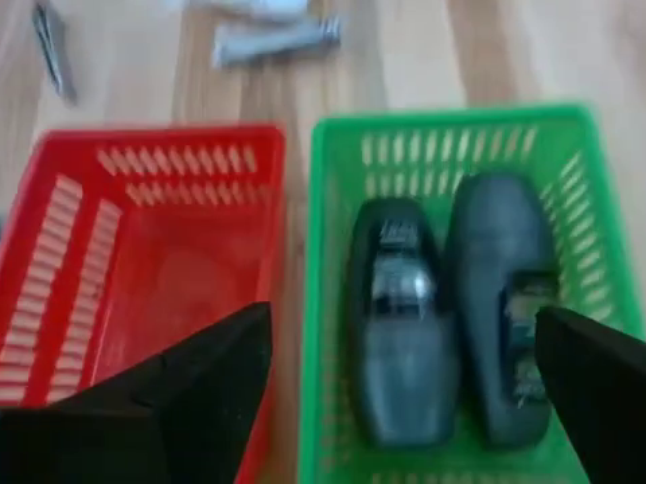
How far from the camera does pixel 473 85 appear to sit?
0.804 ft

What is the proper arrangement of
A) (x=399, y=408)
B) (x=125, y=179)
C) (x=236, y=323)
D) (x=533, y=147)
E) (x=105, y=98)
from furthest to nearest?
(x=105, y=98), (x=125, y=179), (x=533, y=147), (x=399, y=408), (x=236, y=323)

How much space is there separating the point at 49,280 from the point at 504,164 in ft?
0.69

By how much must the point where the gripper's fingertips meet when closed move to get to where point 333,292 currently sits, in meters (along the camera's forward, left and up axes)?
(0.065, 0.016, -0.001)

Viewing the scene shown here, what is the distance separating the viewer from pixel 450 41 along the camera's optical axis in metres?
0.26

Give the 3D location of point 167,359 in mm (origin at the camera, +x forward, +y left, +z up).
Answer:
(76, 26, -20)

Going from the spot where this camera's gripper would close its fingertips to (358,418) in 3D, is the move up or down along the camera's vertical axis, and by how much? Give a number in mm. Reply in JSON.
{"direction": "down", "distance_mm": 47}

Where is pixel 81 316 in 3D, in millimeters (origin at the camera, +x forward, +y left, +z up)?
(216, 113, -35)

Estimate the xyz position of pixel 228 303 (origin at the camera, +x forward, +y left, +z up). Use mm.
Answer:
(222, 47, -30)

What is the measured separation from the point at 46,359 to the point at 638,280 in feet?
0.88

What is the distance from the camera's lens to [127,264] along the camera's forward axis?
0.24 meters

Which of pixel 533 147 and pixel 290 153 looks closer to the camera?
pixel 533 147

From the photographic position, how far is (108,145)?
8.08 inches

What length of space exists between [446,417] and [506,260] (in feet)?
0.20

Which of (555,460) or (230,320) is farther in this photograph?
(555,460)

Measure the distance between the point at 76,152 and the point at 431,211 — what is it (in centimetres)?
16.9

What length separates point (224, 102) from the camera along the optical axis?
0.27 metres

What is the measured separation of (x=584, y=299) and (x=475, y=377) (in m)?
0.05

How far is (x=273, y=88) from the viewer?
10.54 inches

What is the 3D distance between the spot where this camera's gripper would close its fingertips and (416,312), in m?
0.06

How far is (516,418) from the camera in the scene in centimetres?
15.7

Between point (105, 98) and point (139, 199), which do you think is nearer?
point (139, 199)

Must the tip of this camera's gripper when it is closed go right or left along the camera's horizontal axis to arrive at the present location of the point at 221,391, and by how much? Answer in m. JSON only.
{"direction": "left", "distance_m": 0.038}

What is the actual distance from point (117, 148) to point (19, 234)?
0.174 feet

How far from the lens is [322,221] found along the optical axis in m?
0.17

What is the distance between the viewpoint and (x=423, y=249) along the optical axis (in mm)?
183

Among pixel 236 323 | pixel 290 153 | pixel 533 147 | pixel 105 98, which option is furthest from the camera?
pixel 105 98
